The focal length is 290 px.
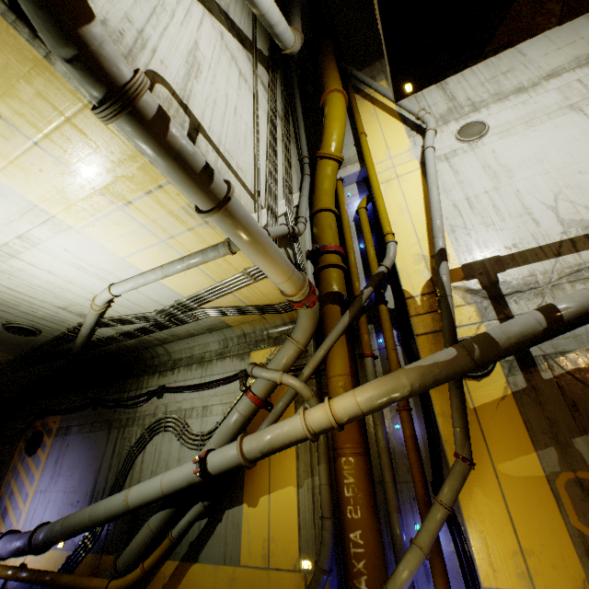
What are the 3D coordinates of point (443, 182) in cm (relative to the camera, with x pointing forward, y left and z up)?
(800, -404, 304)

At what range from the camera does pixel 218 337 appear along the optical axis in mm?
8797

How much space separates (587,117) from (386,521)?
10.1 meters

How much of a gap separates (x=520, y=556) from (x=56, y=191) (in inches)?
342

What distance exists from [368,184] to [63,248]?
27.8 feet

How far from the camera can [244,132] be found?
6.71 meters

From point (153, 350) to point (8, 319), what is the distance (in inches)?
143

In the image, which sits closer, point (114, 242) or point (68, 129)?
point (68, 129)

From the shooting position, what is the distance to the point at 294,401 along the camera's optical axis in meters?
6.99

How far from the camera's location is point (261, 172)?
23.2 ft

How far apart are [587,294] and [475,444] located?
2993mm

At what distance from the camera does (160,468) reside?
7770mm

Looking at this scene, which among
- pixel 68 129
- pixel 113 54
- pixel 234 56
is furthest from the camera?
pixel 234 56

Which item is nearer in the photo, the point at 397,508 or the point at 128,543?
the point at 397,508

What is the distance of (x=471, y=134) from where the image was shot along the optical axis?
27.1ft

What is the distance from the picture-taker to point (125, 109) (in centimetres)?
284

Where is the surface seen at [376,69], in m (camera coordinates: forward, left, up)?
(12.02, -3.36, 9.18)

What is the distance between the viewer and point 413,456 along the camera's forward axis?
5496mm

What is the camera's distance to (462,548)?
490 cm

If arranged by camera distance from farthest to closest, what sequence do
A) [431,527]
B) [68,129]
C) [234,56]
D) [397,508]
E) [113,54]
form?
[234,56], [397,508], [431,527], [68,129], [113,54]

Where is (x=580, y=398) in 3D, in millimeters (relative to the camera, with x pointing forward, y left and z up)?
(4832, -4689, -1699)

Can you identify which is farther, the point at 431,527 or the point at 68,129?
the point at 431,527

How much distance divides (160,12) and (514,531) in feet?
32.3
